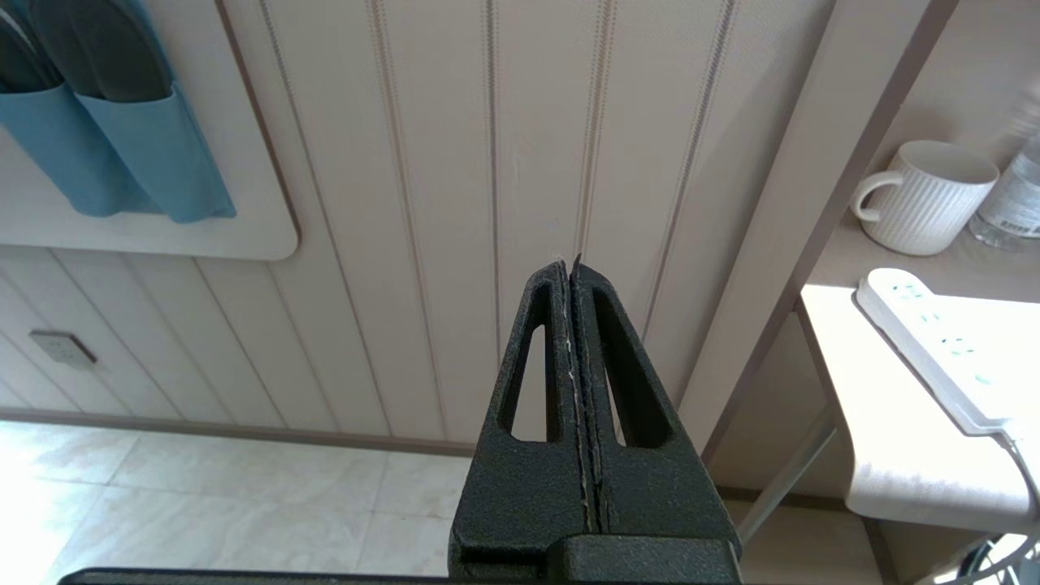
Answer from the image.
Would you mind estimating how wide the mug is, in centimetres? 9.5
